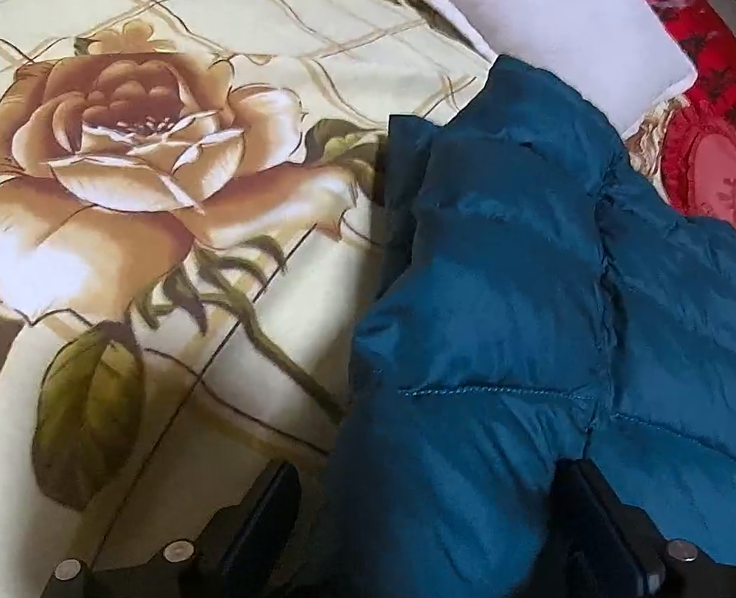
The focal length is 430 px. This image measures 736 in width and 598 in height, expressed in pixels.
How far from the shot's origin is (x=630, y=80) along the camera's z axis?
481 millimetres

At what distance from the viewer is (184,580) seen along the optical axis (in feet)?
0.199

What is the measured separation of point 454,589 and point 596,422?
0.224ft

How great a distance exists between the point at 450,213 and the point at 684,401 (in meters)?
0.106

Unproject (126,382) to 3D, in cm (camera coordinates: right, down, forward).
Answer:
(-7.1, 2.1, 10.7)

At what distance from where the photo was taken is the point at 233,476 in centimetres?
11.0

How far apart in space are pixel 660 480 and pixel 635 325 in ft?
0.181

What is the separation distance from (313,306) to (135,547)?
0.100 m

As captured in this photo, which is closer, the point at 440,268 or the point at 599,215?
the point at 440,268

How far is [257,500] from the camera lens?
8.6 centimetres

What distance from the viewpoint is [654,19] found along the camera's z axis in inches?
18.75

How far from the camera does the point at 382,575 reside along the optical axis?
0.071 m

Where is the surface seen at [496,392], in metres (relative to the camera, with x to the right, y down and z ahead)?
(0.032, 0.023, 0.100)

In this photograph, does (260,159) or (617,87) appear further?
(617,87)

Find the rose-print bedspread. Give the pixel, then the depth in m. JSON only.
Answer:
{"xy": [171, 69], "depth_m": 0.177}

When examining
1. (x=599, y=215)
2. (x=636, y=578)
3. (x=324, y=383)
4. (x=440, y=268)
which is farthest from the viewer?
(x=599, y=215)

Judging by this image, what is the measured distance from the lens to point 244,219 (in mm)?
158

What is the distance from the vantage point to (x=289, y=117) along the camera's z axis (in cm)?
20.8
